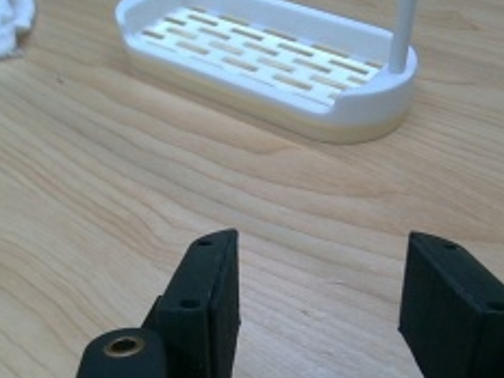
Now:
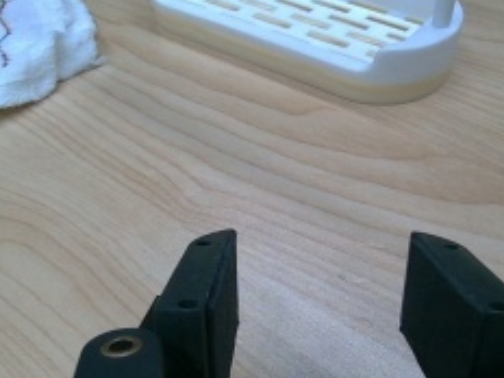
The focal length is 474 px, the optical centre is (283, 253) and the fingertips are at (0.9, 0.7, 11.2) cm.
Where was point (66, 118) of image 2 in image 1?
[39, 159]
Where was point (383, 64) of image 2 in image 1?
[345, 106]
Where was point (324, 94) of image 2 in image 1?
[289, 133]
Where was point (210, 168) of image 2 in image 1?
[179, 206]
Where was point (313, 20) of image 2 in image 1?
[279, 64]
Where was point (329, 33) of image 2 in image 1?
[294, 77]
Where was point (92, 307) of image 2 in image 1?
[62, 346]
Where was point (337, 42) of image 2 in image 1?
[302, 85]
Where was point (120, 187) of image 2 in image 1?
[91, 227]
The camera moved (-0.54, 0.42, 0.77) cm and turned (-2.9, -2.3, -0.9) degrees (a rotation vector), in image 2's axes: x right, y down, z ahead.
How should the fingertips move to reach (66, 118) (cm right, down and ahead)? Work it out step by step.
In image 1: (39, 159)
Lens distortion: small
Without the rotation = (39, 159) rotated by (2.9, 2.3, 0.9) degrees = (62, 132)
Parallax in y = 132 − 118 = 14 px
Pixels from centre = 132 − 253 = -121 px
Depth = (focal length × move down − pixels from centre × move ahead) ÷ parallax = (474 × 0.42 − (-121) × 0.77) ÷ 14 = (199.08 − (-93.17)) ÷ 14 = 292.25 ÷ 14 = 20.9 cm
Right of the camera = (x − centre x) × depth ÷ focal length = (66 − 283) × 20.9 ÷ 474 = -9.6 cm
Down from the camera = (y − centre y) × depth ÷ focal length = (118 − 253) × 20.9 ÷ 474 = -6.0 cm
From the fingertips = (right, down, depth) − fingertips = (-9.6, -6.0, 20.9) − (0.9, 0.7, 11.2) = (-10.5, -6.7, 9.7) cm
Between the fingers? no
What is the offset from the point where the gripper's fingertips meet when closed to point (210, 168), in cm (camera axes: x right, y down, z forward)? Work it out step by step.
In image 1: (179, 206)
Lens distortion: small
Without the rotation = (179, 206) rotated by (2.9, 2.3, 0.9) degrees = (199, 181)
Parallax in y = 181 − 168 = 13 px
Pixels from centre = 181 − 253 = -72 px
Depth = (focal length × move down − pixels from centre × move ahead) ÷ parallax = (474 × 0.42 − (-72) × 0.77) ÷ 13 = (199.08 − (-55.44)) ÷ 13 = 254.52 ÷ 13 = 19.6 cm
Right of the camera = (x − centre x) × depth ÷ focal length = (210 − 283) × 19.6 ÷ 474 = -3.0 cm
Down from the camera = (y − centre y) × depth ÷ focal length = (168 − 253) × 19.6 ÷ 474 = -3.5 cm
From the fingertips = (right, down, depth) − fingertips = (-3.0, -3.5, 19.6) − (0.9, 0.7, 11.2) = (-3.9, -4.2, 8.4) cm
Between the fingers? no
